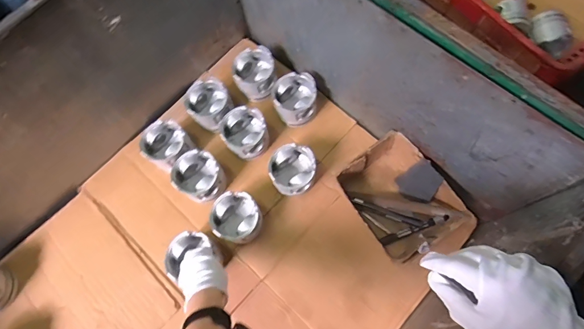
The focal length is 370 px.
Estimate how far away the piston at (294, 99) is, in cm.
82.0
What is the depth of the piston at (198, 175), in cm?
77.7
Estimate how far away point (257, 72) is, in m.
0.796
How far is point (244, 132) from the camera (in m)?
0.761
